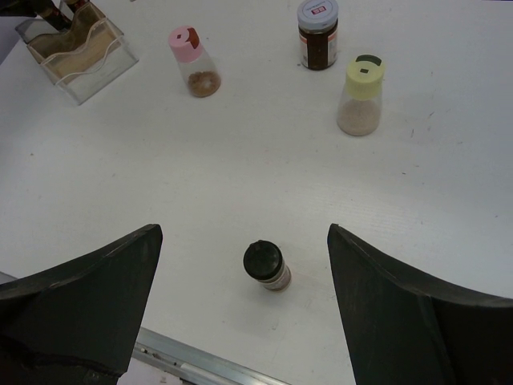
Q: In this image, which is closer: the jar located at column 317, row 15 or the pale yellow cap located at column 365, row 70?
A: Going with the pale yellow cap.
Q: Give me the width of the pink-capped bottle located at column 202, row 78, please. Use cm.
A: My estimate is 5.1 centimeters.
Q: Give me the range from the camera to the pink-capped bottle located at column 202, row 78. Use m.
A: It's about 0.537 meters away.
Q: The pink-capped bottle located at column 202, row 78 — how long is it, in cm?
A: Roughly 11.7 centimeters at its longest.
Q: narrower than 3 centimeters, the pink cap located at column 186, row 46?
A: no
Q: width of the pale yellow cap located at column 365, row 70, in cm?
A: I'd estimate 4.3 centimeters.
